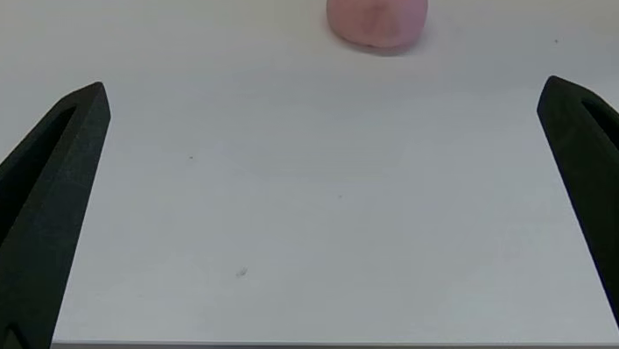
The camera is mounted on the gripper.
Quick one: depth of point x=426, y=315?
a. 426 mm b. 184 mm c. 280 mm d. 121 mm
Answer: c
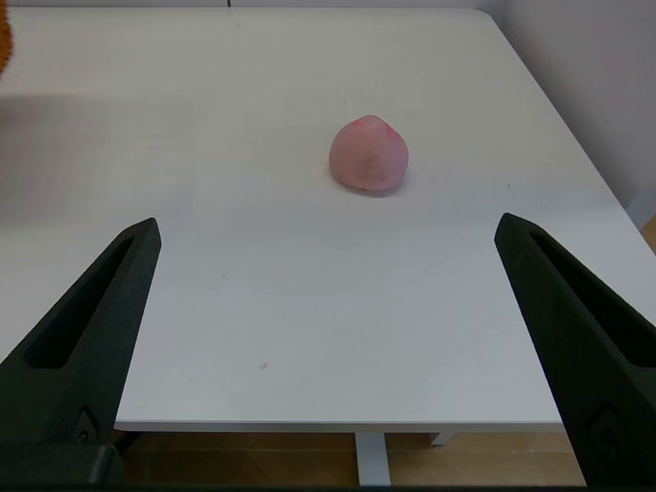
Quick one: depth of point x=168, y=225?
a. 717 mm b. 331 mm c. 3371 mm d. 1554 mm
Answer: b
